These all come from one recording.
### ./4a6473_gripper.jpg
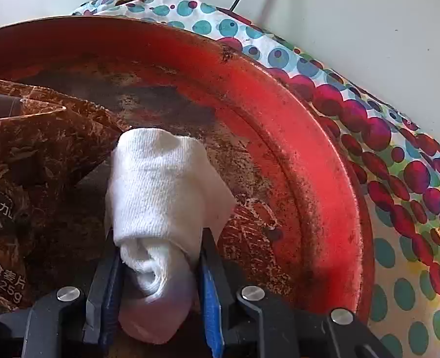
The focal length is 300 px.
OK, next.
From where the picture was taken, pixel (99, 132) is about 5 inches away.
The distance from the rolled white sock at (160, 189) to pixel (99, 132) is 2 inches.
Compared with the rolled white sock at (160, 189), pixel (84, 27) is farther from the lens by 5 inches.
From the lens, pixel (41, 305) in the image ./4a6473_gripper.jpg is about 3 inches away.
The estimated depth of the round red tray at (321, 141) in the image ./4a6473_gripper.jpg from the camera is 7 inches.
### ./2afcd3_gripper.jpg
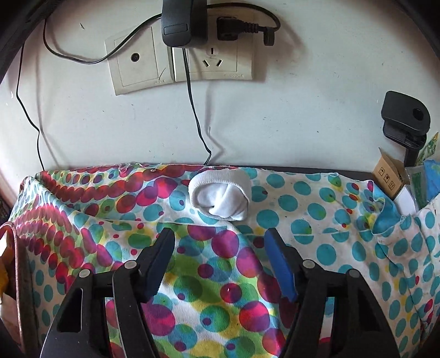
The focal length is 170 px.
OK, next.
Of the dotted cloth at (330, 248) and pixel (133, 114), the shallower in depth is the dotted cloth at (330, 248).
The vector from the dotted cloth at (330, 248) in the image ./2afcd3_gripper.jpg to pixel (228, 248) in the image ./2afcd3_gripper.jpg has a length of 4 inches.
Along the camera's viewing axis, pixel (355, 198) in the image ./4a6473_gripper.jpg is 6 inches out.
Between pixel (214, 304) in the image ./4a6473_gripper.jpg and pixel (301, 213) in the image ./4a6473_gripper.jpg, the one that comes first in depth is pixel (214, 304) in the image ./4a6473_gripper.jpg.
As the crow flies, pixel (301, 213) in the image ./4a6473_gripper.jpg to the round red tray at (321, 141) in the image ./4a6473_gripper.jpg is 2 inches.
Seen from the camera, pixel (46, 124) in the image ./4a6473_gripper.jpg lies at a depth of 4 inches.
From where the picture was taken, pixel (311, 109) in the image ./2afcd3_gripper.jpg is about 7 inches away.
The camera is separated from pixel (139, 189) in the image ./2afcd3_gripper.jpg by 8 inches.
